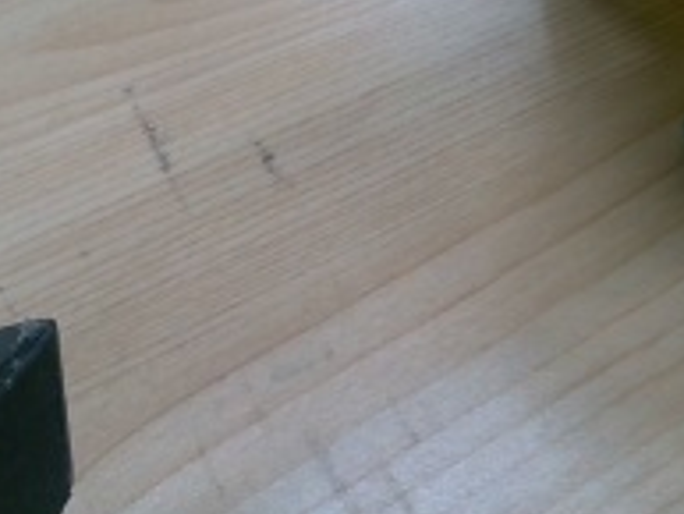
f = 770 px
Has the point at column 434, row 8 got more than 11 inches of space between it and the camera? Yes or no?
no

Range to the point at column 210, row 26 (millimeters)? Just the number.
196

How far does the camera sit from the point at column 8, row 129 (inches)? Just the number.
7.2

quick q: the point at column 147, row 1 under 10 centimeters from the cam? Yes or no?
no

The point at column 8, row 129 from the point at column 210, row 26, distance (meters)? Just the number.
0.056

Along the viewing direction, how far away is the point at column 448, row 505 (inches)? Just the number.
5.2

